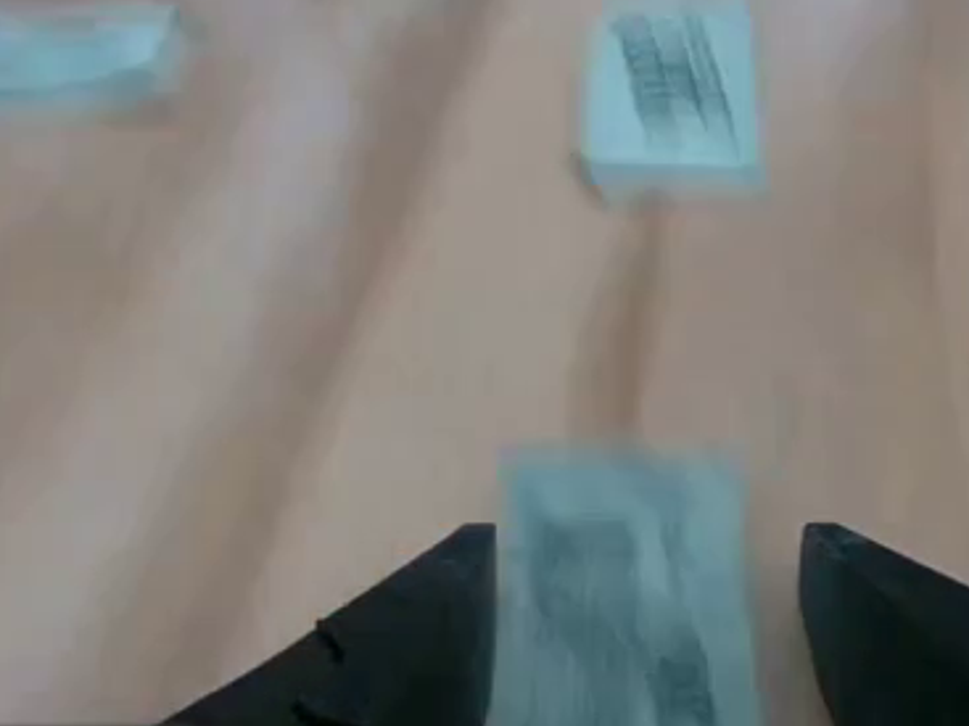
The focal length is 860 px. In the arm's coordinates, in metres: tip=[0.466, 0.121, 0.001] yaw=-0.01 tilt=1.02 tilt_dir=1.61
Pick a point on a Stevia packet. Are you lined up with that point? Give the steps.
Stevia packet: at (624, 642)
Spot straight below the gripper: (646, 578)
Gap right in the image ~ -0.004 m
Gap up in the image ~ -0.009 m
Image right, in the arm's axes = (cos(yaw), sin(yaw)) = (cos(-0.01), sin(-0.01)) = (1.000, -0.010)
Image up, in the arm's axes = (-sin(yaw), cos(yaw)) = (0.010, 1.000)
Move = gap right * image right + gap up * image up = -0.004 * (1.000, -0.010) + (-0.009) * (0.010, 1.000) = (-0.004, -0.009) m
Target = tip + move = (0.466, 0.121) + (-0.004, -0.009) = (0.462, 0.112) m
Distance to move = sqrt((-0.004)**2 + (-0.009)**2) = 0.010 m
Lined up (within 0.02 m)? 0.010 < 0.02, so yes
